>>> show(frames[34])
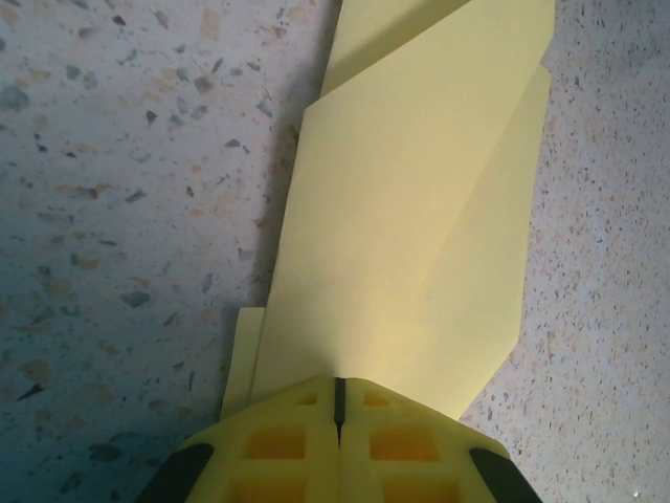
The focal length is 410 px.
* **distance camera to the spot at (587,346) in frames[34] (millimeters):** 177
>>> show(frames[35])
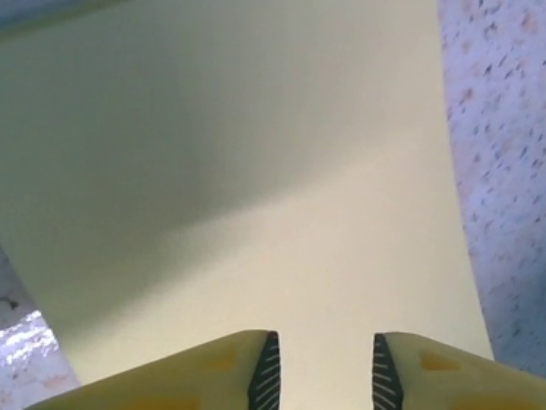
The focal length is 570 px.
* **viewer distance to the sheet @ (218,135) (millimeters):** 108
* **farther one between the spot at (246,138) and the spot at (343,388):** spot at (343,388)
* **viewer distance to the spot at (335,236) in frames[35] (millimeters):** 133
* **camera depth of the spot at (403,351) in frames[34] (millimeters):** 107
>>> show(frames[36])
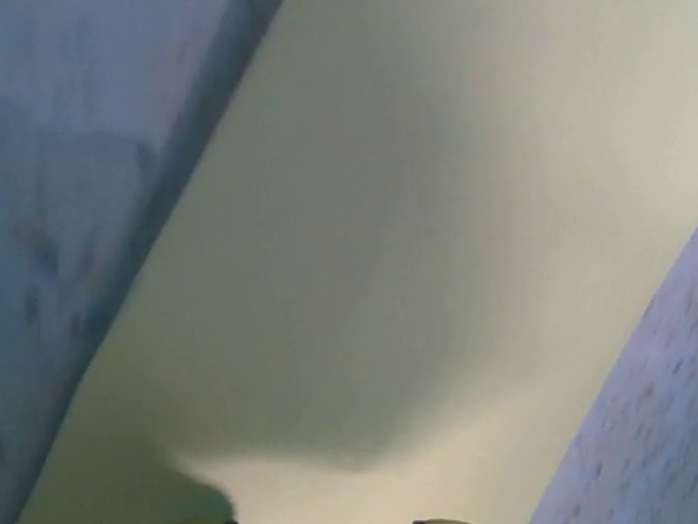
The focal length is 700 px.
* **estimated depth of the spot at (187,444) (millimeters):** 80
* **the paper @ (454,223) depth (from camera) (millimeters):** 91
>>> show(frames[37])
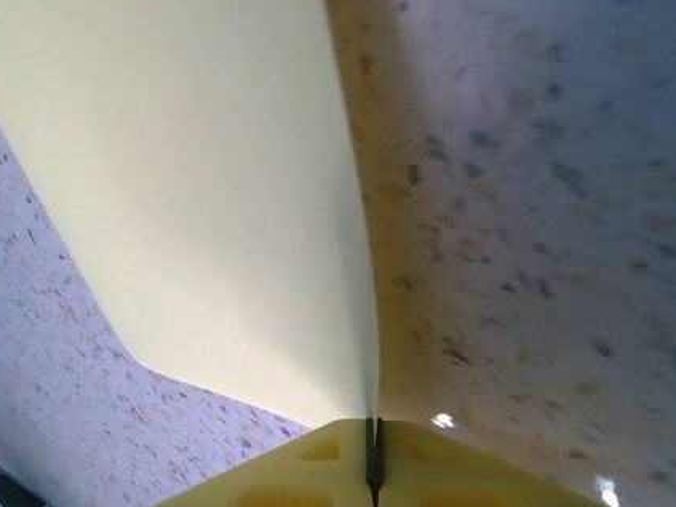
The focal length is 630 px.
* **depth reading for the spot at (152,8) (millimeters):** 86
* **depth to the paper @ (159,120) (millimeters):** 99
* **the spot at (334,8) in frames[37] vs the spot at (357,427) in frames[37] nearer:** spot at (334,8) in frames[37]
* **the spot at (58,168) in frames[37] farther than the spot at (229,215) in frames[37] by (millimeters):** 31
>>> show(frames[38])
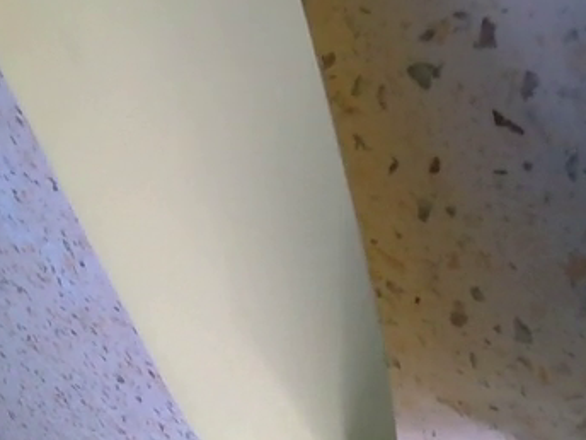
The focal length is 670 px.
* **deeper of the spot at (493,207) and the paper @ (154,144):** paper @ (154,144)
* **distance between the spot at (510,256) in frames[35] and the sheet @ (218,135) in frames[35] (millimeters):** 111
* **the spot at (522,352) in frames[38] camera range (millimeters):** 87
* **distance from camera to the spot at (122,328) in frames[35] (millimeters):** 114
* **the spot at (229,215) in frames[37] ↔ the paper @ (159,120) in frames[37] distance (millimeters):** 19
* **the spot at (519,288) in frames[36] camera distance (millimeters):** 105
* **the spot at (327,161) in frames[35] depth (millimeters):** 123
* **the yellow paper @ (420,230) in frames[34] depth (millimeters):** 107
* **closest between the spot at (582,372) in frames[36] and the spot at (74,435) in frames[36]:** spot at (74,435) in frames[36]
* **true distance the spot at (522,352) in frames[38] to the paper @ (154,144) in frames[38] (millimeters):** 71
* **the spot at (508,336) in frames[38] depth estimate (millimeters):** 88
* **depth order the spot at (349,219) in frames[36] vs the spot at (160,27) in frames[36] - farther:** spot at (349,219) in frames[36]
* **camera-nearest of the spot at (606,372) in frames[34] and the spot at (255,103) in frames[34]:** spot at (255,103) in frames[34]
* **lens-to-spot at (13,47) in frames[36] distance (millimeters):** 54
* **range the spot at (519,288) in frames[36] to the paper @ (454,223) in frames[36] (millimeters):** 20
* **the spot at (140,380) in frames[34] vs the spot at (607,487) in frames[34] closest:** spot at (140,380) in frames[34]
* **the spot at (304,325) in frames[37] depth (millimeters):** 104
